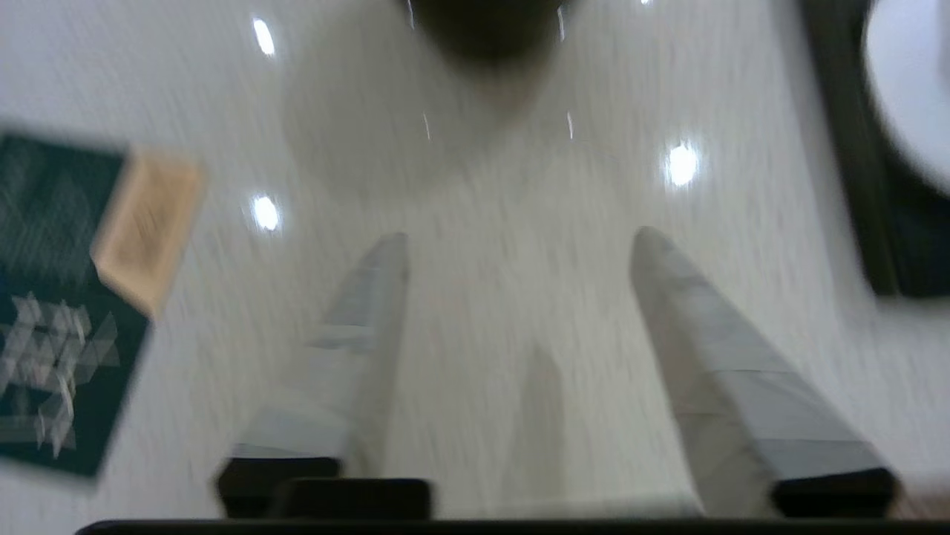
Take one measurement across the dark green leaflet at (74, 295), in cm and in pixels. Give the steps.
Physical span ≈ 13.5 cm
Edges: (74, 146), (74, 472)
Span in the image = 472 − 146 = 326 px
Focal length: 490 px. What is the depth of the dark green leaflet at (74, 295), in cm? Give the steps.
Distance from the camera = focal length × physical span / span in the image = 490 × 13.5 / 326 = 20.3 cm
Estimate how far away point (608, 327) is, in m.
0.18
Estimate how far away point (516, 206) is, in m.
0.19
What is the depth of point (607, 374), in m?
0.18
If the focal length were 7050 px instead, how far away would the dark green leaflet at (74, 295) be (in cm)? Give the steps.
Distance from the camera = focal length × physical span / span in the image = 7050 × 13.5 / 326 = 291.9 cm
